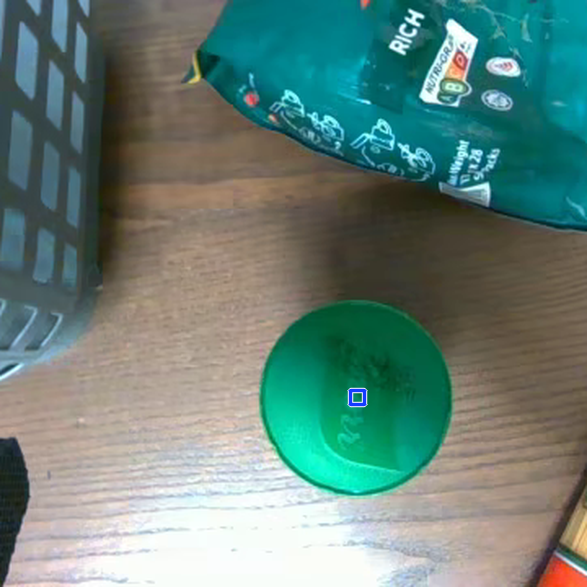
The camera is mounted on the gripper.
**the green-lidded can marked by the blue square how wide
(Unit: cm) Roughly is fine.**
approx. 6 cm

